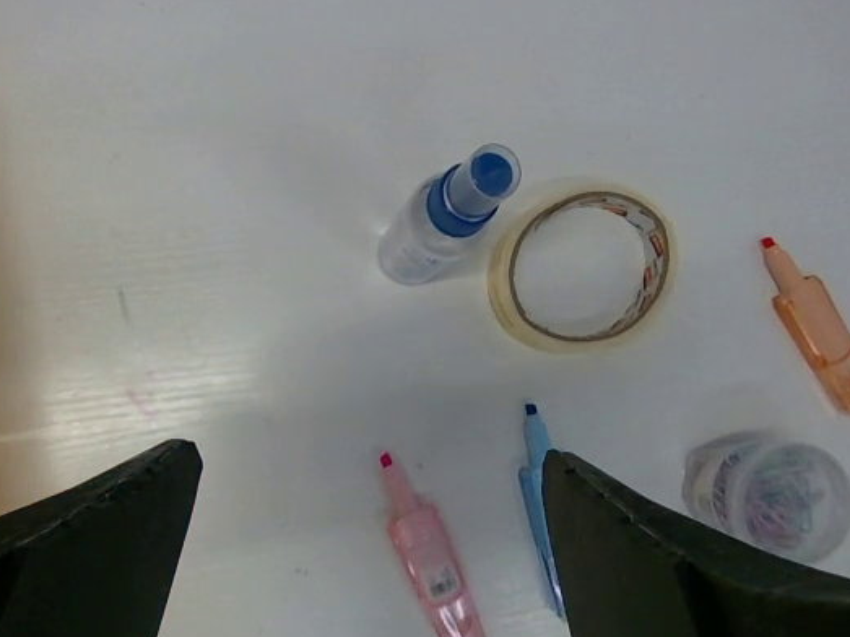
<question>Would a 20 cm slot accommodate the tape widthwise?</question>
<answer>Yep.</answer>
